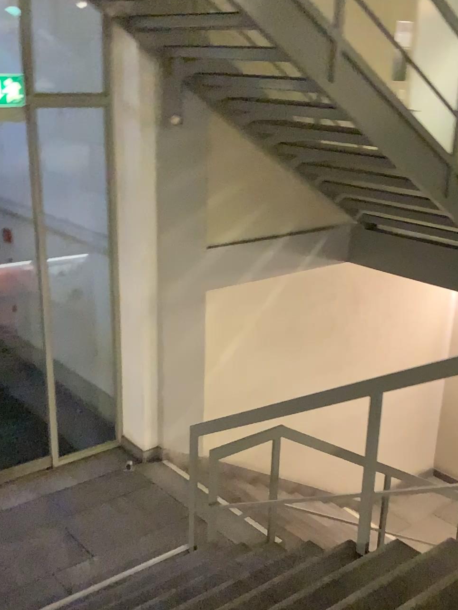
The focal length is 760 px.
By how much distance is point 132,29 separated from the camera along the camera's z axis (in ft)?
16.1

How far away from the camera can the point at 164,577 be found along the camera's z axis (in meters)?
4.35

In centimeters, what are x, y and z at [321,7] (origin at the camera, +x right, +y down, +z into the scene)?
(53, -169, 440)

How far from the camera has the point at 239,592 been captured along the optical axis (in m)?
3.58

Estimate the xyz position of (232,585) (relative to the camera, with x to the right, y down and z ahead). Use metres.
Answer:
(0.02, 1.42, 3.75)

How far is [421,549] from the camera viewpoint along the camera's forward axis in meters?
3.38

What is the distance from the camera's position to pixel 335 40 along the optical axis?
453 centimetres

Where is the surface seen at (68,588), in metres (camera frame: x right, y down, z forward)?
(-1.03, 1.81, 4.76)

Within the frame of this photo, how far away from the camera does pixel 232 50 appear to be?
4.46 m

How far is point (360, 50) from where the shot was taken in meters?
4.77

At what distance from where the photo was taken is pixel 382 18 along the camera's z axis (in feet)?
16.0

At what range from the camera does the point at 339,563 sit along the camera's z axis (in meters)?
3.54
